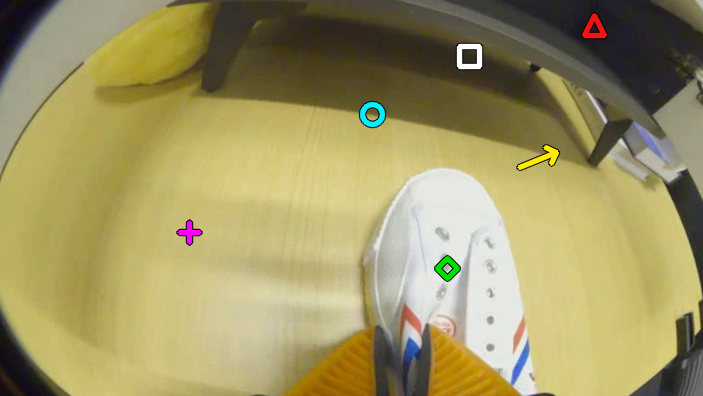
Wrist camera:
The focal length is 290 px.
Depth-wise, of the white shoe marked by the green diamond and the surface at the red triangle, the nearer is the white shoe marked by the green diamond.
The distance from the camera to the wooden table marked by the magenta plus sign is 0.163 m.
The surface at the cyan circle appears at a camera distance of 0.238 m.
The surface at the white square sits 0.339 m from the camera.
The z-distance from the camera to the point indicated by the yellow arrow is 0.269 m.
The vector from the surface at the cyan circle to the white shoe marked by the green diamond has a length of 0.161 m.
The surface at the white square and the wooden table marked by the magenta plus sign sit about 0.410 m from each other.
